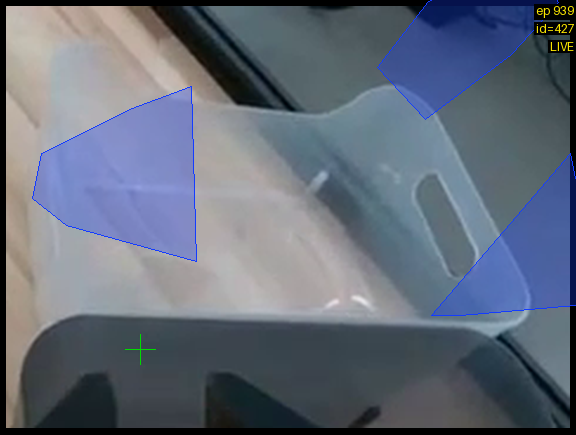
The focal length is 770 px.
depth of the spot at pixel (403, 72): 235.3 centimetres.
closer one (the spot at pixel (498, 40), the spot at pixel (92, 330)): The spot at pixel (92, 330).
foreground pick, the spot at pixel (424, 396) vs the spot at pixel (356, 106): The spot at pixel (424, 396).
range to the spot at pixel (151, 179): 40.6 centimetres.
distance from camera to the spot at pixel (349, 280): 42.2 centimetres.
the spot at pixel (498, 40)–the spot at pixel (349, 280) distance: 246.3 centimetres.
